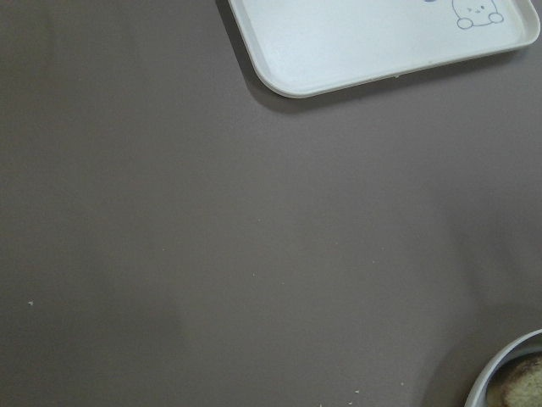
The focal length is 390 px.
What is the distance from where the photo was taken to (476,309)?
0.309 meters

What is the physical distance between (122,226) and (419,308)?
22.5cm

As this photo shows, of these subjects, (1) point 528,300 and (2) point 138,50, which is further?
(1) point 528,300

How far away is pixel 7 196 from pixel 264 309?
186 mm

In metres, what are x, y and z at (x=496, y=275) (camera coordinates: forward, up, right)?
(0.321, -0.057, 0.184)

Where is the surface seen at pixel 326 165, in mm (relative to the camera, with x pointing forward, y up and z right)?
(312, 32, 44)

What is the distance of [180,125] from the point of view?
29.4 cm

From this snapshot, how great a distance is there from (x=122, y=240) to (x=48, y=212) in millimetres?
51

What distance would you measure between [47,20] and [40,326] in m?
0.219

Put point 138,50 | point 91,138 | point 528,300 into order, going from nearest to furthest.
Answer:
point 91,138
point 138,50
point 528,300

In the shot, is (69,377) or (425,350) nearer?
(69,377)

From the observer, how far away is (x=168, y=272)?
0.266 meters

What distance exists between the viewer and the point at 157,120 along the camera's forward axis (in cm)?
29.1

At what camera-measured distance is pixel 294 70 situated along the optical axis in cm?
32.5

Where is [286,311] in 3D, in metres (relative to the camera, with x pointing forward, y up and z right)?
(0.277, -0.074, 0.011)

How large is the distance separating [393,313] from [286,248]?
93 mm

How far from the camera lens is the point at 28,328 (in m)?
0.240

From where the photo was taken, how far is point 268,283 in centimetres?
27.9

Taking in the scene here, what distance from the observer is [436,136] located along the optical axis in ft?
1.123

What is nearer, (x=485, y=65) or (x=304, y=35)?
(x=304, y=35)

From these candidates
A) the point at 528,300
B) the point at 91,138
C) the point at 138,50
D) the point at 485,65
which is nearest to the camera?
the point at 91,138

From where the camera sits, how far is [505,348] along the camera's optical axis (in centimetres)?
28.1

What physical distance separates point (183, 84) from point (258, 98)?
0.194ft
